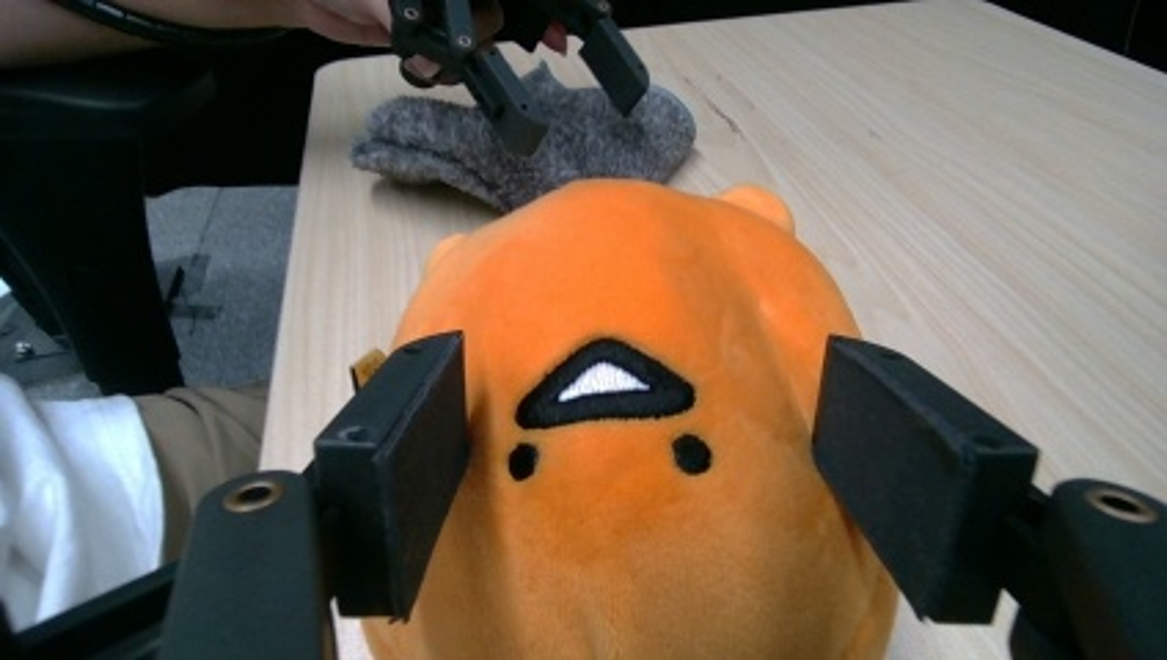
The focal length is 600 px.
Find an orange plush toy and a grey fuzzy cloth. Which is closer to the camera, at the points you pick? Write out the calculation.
Orange plush toy: at (650, 537), depth ≈ 8.2 cm
Grey fuzzy cloth: at (430, 144), depth ≈ 30.0 cm
Comparison: 8.2 < 30.0
Closer to the camera: orange plush toy
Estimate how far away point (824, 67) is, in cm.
45.2
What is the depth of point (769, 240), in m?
0.13
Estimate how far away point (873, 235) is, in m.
0.30
